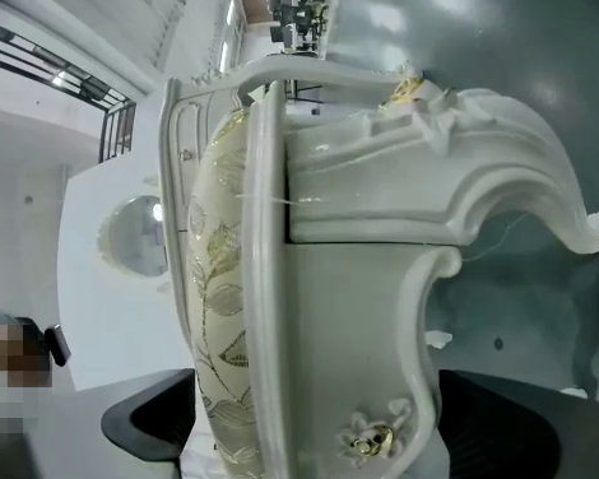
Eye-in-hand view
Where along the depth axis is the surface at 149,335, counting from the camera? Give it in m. The depth of the surface at 149,335 is 0.950 m.
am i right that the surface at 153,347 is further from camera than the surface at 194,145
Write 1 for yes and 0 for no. 1
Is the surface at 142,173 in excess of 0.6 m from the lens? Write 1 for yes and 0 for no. 1
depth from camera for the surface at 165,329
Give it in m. The estimated depth of the surface at 165,329 from the camera is 0.949 m.
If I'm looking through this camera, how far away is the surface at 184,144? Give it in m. From the lens, the surface at 184,144 is about 0.475 m away.
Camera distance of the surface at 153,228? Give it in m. The distance from the camera to the surface at 153,228 is 0.948 m.
